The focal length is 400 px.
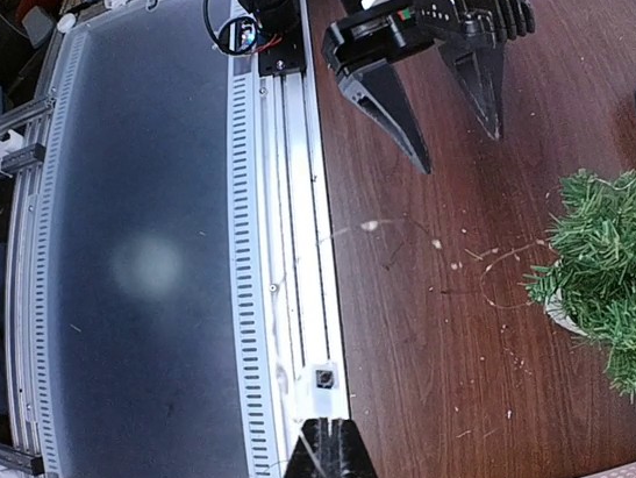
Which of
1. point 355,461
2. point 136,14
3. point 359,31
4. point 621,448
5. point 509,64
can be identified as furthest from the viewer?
point 136,14

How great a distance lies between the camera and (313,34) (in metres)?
0.540

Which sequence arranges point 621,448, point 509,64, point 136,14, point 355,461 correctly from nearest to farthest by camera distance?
point 355,461 → point 621,448 → point 509,64 → point 136,14

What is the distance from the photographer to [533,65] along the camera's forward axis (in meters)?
0.470

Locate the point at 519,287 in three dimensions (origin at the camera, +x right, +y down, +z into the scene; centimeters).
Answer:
(23.3, 5.8, 41.6)

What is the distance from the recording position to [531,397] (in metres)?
0.386

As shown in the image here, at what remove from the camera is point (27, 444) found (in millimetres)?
476

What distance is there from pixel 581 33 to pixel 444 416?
59.7 cm

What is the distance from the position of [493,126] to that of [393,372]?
29.5cm

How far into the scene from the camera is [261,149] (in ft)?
1.664

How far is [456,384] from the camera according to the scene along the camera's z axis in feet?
1.333

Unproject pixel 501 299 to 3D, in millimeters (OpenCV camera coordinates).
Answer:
(211, 71, 417)

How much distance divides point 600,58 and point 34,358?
101.1 centimetres

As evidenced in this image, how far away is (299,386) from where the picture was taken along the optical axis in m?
0.435

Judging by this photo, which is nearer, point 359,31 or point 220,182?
point 359,31

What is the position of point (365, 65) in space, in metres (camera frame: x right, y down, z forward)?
(0.027, -0.099, 0.209)

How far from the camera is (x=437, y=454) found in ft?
1.284

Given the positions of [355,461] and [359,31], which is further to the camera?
[359,31]

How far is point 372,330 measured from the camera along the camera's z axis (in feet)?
1.431

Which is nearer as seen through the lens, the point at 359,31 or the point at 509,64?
the point at 359,31

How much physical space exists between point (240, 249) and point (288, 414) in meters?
0.208

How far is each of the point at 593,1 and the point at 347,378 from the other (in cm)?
71.7

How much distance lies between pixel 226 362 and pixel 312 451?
406mm
